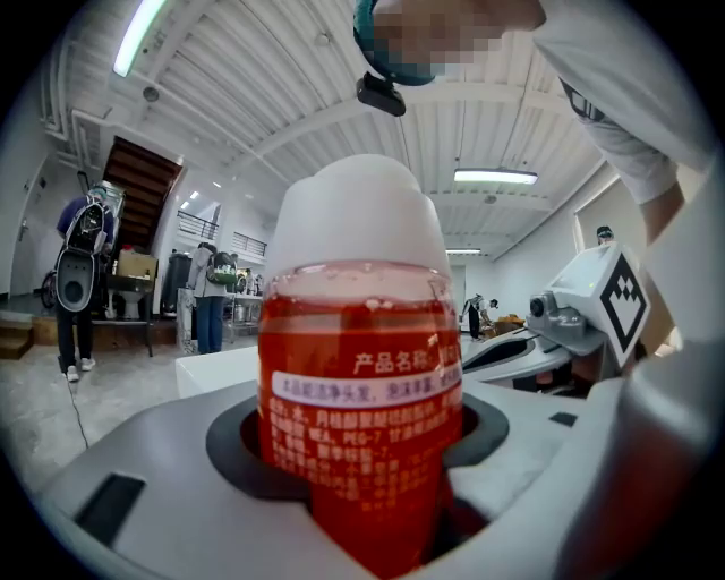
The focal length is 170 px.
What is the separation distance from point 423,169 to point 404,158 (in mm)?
367

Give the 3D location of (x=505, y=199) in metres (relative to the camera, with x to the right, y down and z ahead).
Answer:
(2.672, -1.639, 2.366)

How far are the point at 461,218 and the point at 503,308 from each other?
3.058 metres

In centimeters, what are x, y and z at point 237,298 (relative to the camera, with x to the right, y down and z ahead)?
(-219.2, 17.6, 264.1)

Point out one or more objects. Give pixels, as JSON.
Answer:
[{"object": "red bottle", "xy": [360, 409]}]

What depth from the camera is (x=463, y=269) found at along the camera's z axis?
4.852 m

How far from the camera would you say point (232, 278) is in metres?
1.752

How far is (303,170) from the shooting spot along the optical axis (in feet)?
8.168

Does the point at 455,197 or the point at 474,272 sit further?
the point at 474,272

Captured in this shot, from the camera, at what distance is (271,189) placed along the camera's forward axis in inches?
117.79

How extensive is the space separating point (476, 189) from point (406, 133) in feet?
5.670

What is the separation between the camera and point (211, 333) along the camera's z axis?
1.653m

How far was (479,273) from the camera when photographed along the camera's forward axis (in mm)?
4665

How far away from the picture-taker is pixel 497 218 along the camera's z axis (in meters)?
3.174

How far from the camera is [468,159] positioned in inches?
72.78

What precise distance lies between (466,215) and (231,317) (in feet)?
17.424

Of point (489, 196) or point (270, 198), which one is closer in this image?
point (489, 196)

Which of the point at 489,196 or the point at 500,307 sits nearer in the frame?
the point at 489,196
